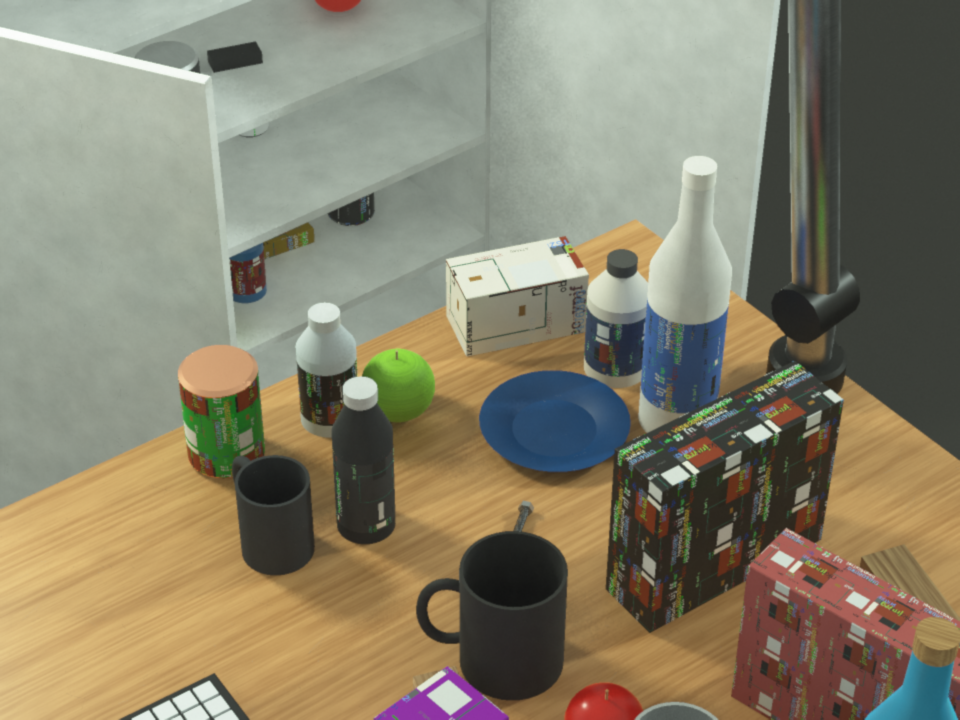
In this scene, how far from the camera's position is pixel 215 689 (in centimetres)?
168.5

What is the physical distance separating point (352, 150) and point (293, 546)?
45.43 inches

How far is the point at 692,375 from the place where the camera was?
1.89 meters

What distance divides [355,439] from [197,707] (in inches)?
10.58

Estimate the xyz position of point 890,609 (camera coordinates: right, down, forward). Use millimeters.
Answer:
(320, 194, 1564)

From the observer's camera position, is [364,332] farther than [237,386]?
Yes

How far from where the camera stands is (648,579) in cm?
172.1

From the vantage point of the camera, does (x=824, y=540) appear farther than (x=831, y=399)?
Yes

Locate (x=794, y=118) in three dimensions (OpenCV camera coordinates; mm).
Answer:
(286, -220, 1826)

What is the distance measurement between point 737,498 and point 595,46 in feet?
3.55

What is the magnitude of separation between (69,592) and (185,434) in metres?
0.19

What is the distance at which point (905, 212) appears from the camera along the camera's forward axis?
11.105 ft

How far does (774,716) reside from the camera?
167.7 centimetres

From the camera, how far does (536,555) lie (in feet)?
5.58

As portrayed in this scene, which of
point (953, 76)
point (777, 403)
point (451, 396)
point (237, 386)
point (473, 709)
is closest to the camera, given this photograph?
point (473, 709)

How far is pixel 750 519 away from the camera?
1.75m

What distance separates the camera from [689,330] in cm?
185.1
